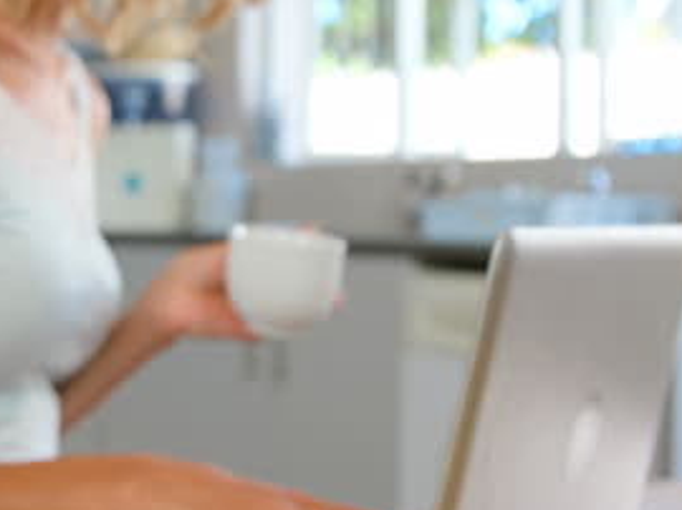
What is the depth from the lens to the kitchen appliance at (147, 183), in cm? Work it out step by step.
Edges: (147, 123), (147, 233)
Actual size parallel to the image plane ~ 30.7 cm
Size in the image = 233 - 123 = 110 px
Focal length ~ 1300 px
Depth = focal length * actual size / size in the image = 1300 * 30.7 / 110 = 362.8 cm
